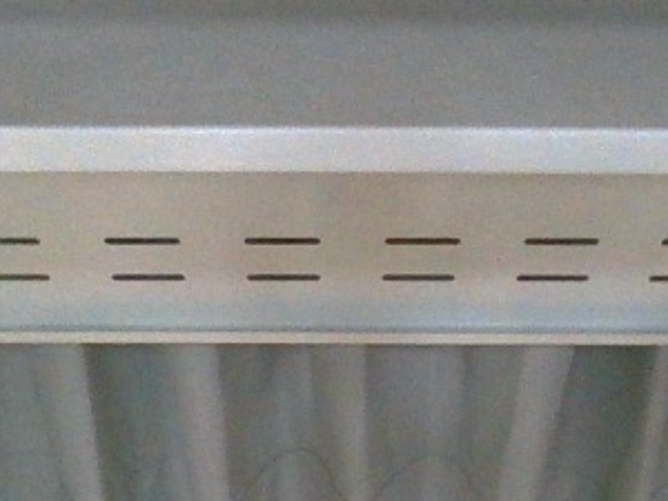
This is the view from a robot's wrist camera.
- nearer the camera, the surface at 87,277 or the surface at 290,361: The surface at 87,277
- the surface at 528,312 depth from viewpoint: 62.4 cm
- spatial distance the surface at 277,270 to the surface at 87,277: 12.4 cm
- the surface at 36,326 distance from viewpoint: 60.2 cm
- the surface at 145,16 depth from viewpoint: 51.1 cm
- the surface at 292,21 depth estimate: 51.0 cm
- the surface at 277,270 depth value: 59.0 cm
